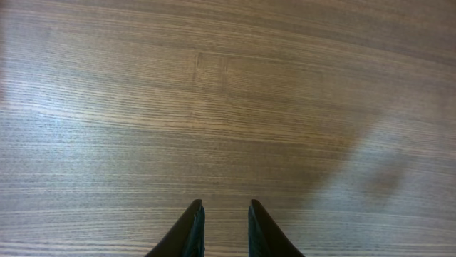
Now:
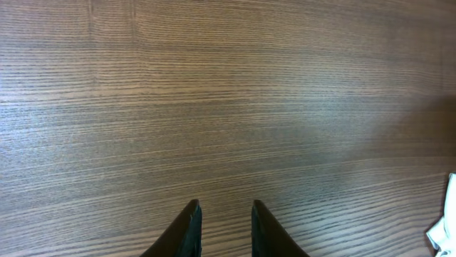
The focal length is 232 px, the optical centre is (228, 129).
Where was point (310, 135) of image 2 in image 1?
[359, 184]
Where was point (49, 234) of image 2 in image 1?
[138, 231]
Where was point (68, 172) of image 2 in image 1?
[160, 183]
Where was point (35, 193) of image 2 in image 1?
[135, 196]
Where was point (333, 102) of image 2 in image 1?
[382, 157]
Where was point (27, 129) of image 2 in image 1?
[139, 145]
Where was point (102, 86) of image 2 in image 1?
[195, 119]
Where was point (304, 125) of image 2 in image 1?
[354, 174]
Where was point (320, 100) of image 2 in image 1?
[371, 153]
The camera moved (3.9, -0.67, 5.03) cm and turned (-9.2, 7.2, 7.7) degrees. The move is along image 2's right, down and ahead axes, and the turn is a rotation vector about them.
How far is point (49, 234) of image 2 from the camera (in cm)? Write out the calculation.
Same point in image 1: (138, 231)
Lens distortion: small
Corrected for the turn = (138, 231) rotated by (9.2, -7.2, -7.7) degrees = (122, 206)
Disparity in x = 122 - 49 = 73 px
Pixels from centre = 122 - 228 = -106 px
Depth = (focal length × move right - pixels from centre × move ahead) / disparity = (232 × 3.9 - (-106) × 5.03) / 73 = (904.8 - (-533.18)) / 73 = 1437.98 / 73 = 19.7 cm
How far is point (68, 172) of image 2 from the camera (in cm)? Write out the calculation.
Same point in image 1: (160, 183)
Lens distortion: small
Corrected for the turn = (160, 183) rotated by (9.2, -7.2, -7.7) degrees = (135, 157)
Disparity in x = 135 - 68 = 67 px
Pixels from centre = 135 - 228 = -93 px
Depth = (focal length × move right - pixels from centre × move ahead) / disparity = (232 × 3.9 - (-93) × 5.03) / 67 = (904.8 - (-467.79)) / 67 = 1372.59 / 67 = 20.5 cm
